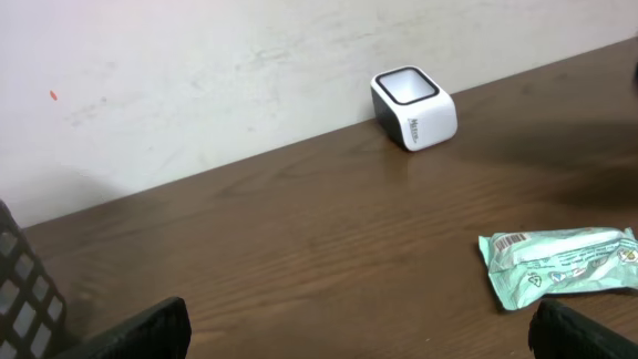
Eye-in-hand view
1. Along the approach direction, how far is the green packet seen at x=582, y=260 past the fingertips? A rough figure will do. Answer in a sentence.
In the pointing direction, the distance still to close between the jaws and the green packet seen at x=582, y=260 is 16 cm.
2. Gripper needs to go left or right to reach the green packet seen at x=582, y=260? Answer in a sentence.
In this image, the green packet seen at x=582, y=260 sits on the gripper's right.
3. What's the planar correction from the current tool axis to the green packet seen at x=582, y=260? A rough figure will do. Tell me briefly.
It's 18 cm to the right and 10 cm down.
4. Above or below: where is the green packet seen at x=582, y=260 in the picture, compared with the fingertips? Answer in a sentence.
The green packet seen at x=582, y=260 appears above the fingertips in the picture.
